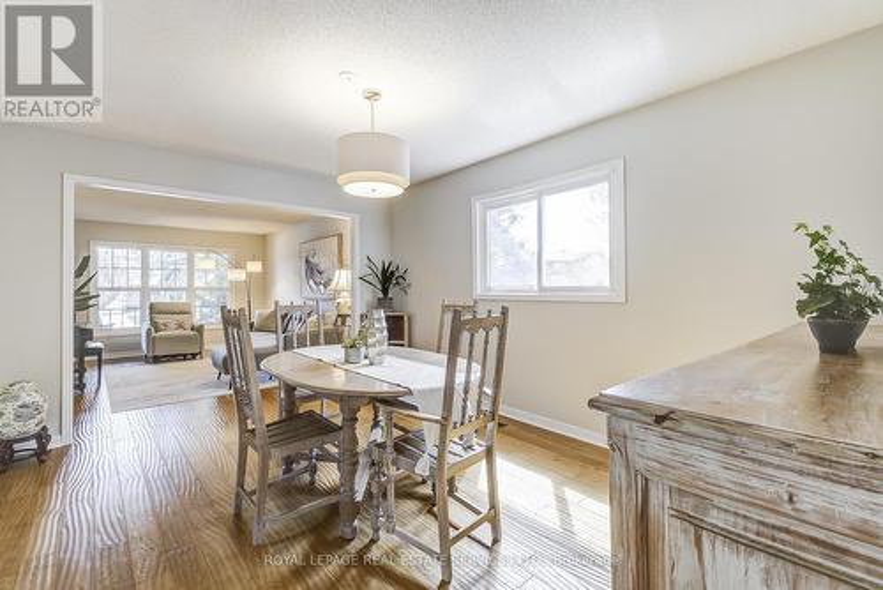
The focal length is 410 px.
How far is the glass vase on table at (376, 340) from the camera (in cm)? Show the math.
Endpoints: (377, 308), (377, 364)
Real size ~ 33.1 cm
Size in the image = 364 - 308 = 56 px
Distance from the camera = focal length * real size / size in the image = 410 * 33.1 / 56 = 242.3 cm
